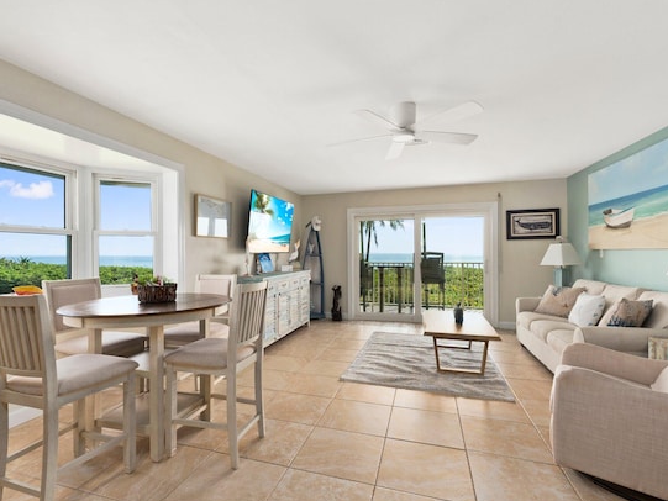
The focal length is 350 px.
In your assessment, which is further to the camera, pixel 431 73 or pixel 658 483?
pixel 431 73

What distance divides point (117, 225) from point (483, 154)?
12.8ft

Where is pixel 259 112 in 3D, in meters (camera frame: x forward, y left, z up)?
(2.73, 0.59, 1.08)

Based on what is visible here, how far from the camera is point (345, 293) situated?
6222mm

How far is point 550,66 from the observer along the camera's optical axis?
2101mm

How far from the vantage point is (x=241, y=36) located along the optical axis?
1.74 meters

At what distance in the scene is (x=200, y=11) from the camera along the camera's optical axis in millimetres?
1559

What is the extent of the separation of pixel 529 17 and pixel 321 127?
1727 millimetres

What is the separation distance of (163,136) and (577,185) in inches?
202

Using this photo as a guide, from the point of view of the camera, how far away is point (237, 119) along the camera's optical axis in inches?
112

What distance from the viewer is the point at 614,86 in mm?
2402

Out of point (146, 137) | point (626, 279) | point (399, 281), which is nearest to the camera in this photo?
point (146, 137)

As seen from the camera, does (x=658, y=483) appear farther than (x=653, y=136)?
No

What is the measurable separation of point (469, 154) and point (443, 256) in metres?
2.26

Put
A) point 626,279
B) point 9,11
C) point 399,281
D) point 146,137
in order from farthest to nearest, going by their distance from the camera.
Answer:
1. point 399,281
2. point 626,279
3. point 146,137
4. point 9,11

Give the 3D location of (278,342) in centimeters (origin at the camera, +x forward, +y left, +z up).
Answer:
(458, 74, -121)

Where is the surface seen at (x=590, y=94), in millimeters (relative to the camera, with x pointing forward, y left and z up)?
(2502, -1757, 1075)

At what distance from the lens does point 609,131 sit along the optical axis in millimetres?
3289

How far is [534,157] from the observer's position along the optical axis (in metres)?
4.11

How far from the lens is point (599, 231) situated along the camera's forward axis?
421 centimetres

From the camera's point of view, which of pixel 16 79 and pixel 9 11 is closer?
pixel 9 11

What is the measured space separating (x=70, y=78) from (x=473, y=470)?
10.8ft

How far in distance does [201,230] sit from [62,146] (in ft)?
4.58
